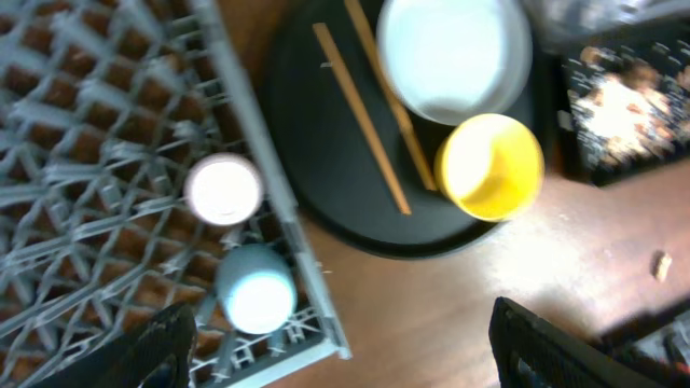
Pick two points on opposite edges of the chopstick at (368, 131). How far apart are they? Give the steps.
Physical size: about 24.0 cm
Edges: (318, 24), (407, 213)
Size in the image = sqrt((407 - 318)^2 + (213 - 24)^2) = 209 px
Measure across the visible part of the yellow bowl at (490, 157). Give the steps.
Physical size: about 11.8 cm
Edges: (459, 206), (527, 127)
Size in the image = sqrt((527 - 459)^2 + (206 - 127)^2) = 104 px
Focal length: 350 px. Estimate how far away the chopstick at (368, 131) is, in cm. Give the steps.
Distance = focal length * physical size / size in the image = 350 * 24.0 / 209 = 40.2 cm
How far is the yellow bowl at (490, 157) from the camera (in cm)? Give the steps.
Distance = focal length * physical size / size in the image = 350 * 11.8 / 104 = 39.7 cm
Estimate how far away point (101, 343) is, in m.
0.35
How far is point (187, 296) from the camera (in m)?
0.38
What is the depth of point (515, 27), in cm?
42.6
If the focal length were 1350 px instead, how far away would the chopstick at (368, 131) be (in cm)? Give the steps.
Distance = focal length * physical size / size in the image = 1350 * 24.0 / 209 = 155.0 cm
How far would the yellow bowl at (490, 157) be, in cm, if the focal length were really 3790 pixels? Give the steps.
Distance = focal length * physical size / size in the image = 3790 * 11.8 / 104 = 430.0 cm
